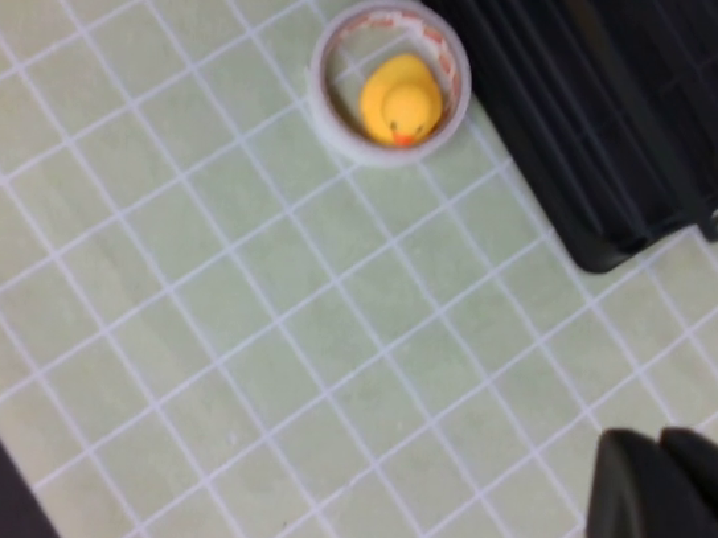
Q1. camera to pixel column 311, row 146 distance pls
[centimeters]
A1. 46.7 cm

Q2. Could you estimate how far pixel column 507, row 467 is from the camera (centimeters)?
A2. 46.5 cm

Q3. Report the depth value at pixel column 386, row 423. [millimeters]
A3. 455 mm

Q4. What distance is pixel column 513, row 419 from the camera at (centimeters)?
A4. 47.0 cm

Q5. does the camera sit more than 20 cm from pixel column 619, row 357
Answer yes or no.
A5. yes

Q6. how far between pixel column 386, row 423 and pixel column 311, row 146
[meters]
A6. 0.166 m

